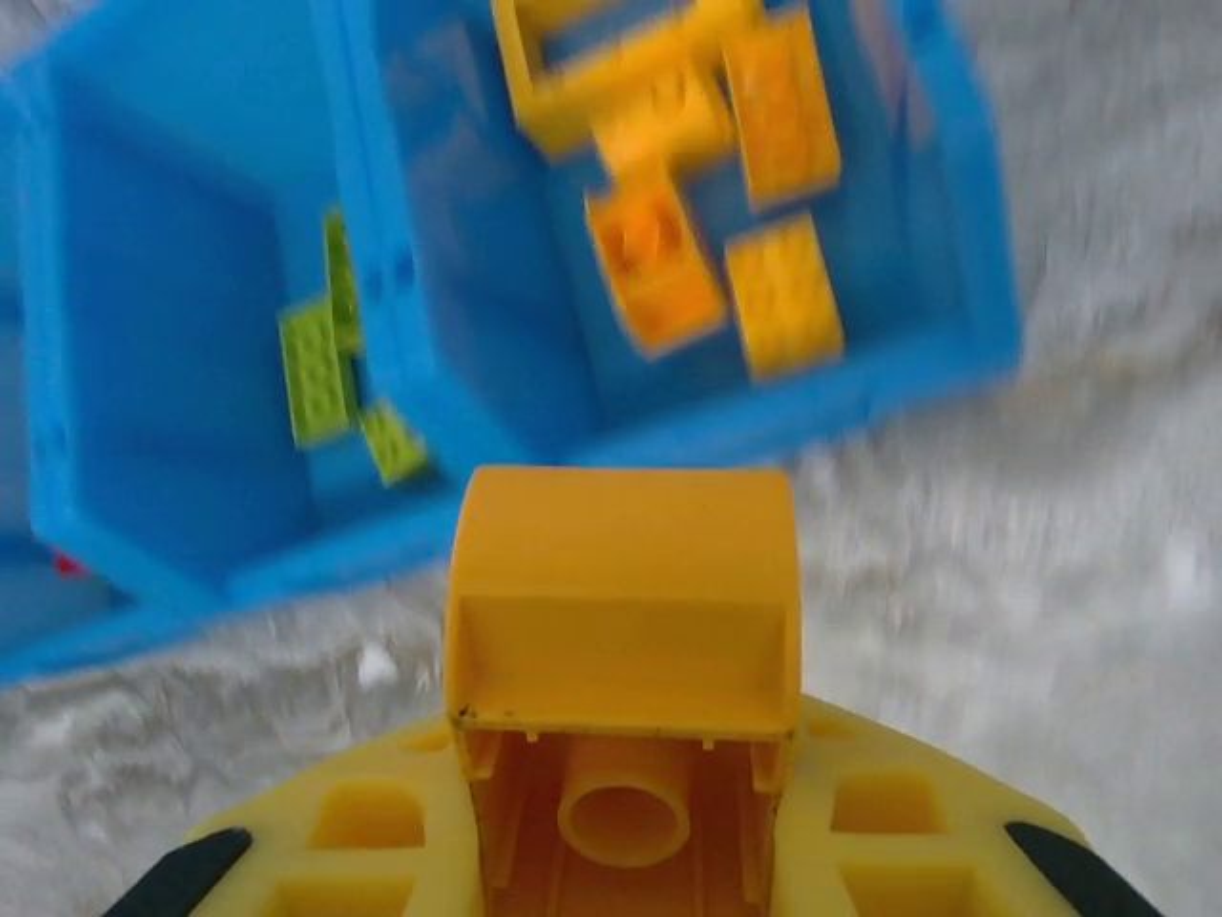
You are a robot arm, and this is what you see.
If this image were mirrored left-to-right, would the lime green brick at 319,383 then be to the left or right of the orange lego at 659,277?
Right
After turning this image a quarter turn counterclockwise, is the orange lego at 659,277 above or below the lime green brick at 319,383?
Above
